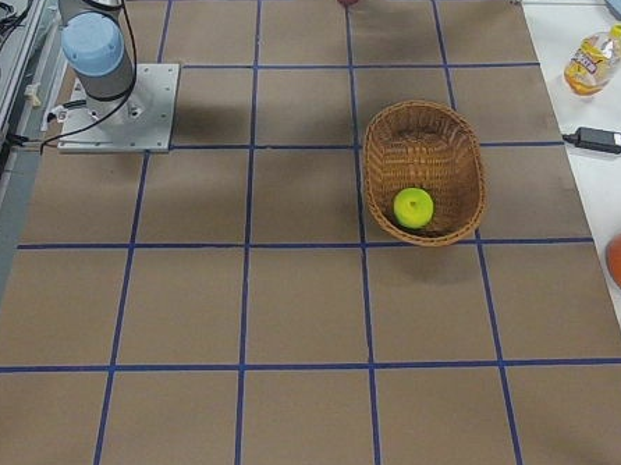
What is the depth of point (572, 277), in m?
1.023
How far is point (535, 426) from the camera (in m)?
0.891
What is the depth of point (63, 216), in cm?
109.5
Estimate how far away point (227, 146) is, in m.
1.182
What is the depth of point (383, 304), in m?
1.002
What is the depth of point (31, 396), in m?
0.922
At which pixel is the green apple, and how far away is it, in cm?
(414, 208), 100.8 cm
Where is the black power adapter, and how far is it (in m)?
(600, 139), 1.254 m
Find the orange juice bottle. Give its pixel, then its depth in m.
(598, 54), 1.266 m
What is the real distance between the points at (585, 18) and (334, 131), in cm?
86.4
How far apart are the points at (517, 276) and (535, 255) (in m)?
0.061
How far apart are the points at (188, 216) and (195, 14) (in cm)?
60.0
